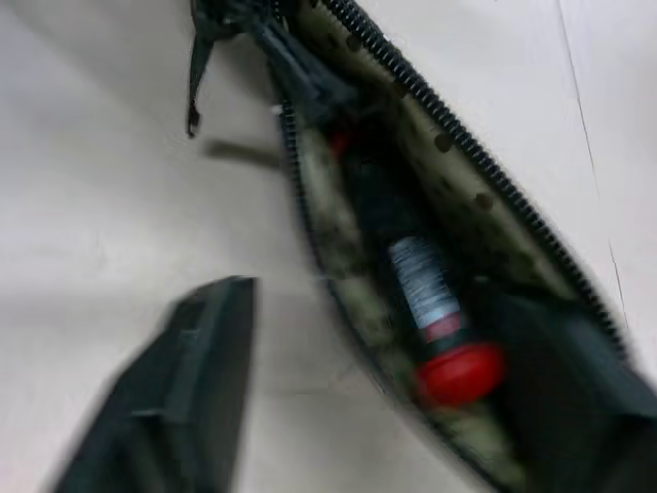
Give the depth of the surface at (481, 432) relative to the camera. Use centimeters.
8.5
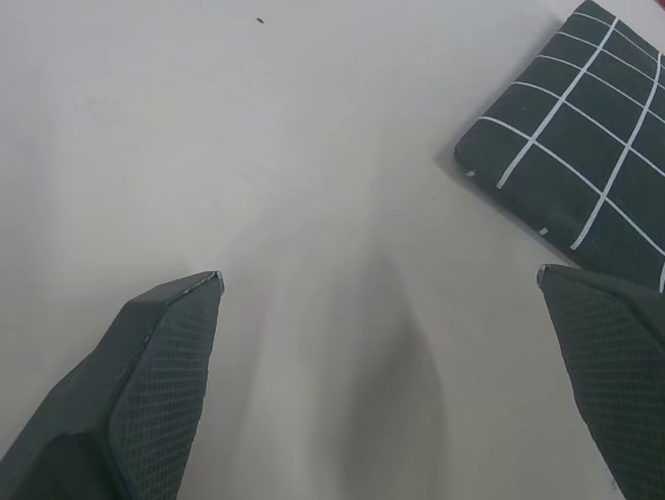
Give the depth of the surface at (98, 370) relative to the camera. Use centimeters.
6.3
